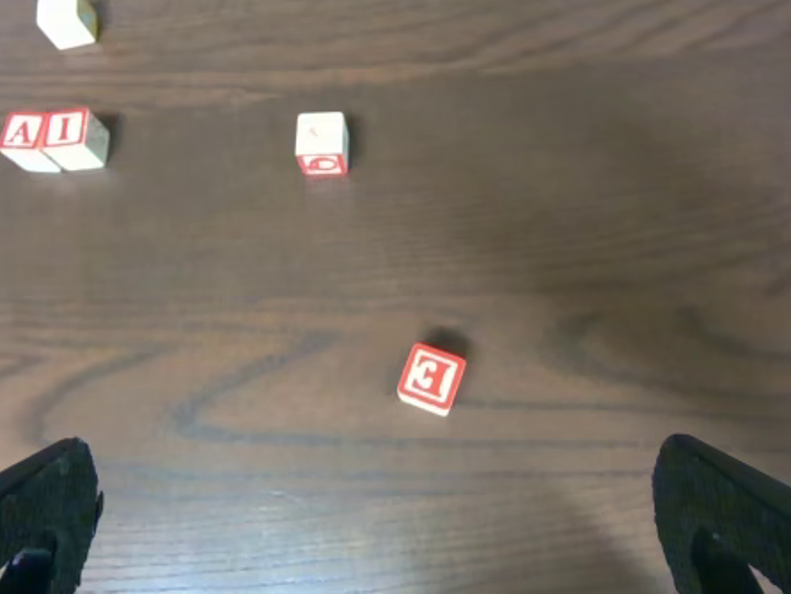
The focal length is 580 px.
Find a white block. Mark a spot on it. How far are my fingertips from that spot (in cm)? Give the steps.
Where the fingertips would meet: pixel (366, 483), depth ≈ 9.5 cm
White block: pixel (66, 16), depth ≈ 42.7 cm
Ahead = object depth − fingertip depth = 42.7 − 9.5 = 33.2 cm
Right of the fingertips ≈ -22.5 cm
Down from the fingertips ≈ -22.6 cm
Straight-line distance = √(ahead² + right² + down²) = √(33.2² + (-22.5)² + (-22.6)²) = 46.0 cm
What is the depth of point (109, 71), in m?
0.440
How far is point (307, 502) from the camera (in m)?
0.326
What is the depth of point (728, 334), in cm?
33.3
